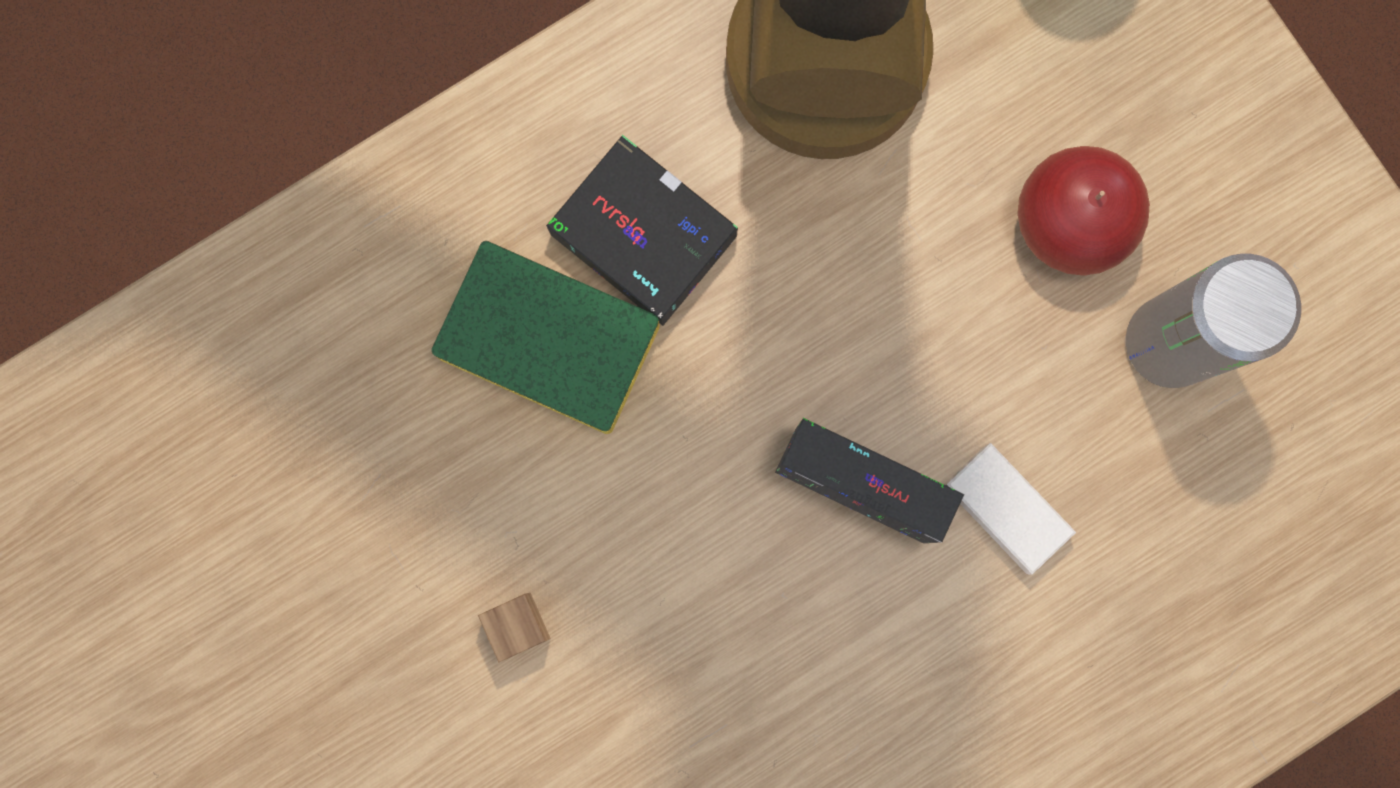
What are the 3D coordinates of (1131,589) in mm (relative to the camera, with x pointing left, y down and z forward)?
(-241, 109, 898)

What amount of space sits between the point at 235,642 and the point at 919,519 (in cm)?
38.6

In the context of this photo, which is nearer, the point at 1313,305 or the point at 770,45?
the point at 770,45

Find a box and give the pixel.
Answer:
(869, 483)

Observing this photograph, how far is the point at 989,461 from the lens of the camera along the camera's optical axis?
2.912 ft

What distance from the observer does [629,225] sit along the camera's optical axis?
89.0cm

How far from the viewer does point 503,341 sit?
0.886m

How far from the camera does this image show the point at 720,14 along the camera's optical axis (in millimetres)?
932

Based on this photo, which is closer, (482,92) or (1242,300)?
(1242,300)

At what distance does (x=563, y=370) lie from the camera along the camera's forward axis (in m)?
0.884

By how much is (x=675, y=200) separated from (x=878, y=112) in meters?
0.122

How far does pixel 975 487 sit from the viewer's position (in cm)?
88.6

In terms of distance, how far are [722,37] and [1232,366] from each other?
34.3 cm

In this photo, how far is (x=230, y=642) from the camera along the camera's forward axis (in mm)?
896

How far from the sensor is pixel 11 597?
89.9 centimetres

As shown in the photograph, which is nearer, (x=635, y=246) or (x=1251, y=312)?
(x=1251, y=312)

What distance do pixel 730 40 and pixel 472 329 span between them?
0.216 meters

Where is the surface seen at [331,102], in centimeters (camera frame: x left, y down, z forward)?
(42.7, -33.8, 186.2)
